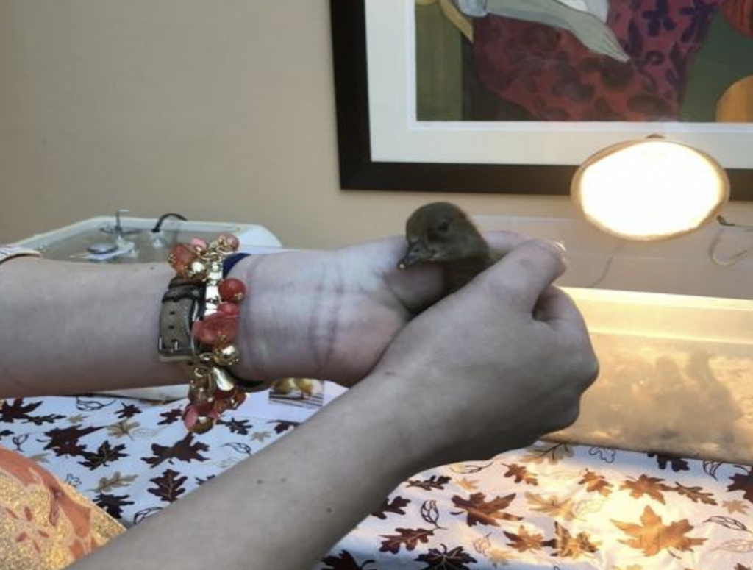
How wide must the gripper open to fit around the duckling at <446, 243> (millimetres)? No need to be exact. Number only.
47
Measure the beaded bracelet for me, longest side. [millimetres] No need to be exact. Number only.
95
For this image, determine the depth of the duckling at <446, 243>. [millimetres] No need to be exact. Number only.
585
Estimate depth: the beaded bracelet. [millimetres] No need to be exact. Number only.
568
